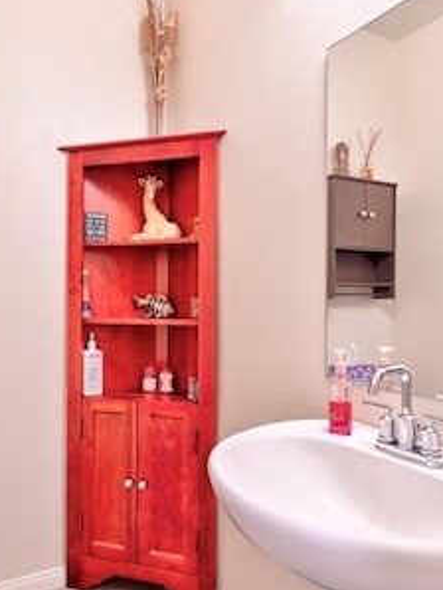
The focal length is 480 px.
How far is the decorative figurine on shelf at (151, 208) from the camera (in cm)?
208.2
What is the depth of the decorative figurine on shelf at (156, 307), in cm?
210.4
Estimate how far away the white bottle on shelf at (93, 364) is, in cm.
203.5
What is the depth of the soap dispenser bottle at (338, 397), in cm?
126.1
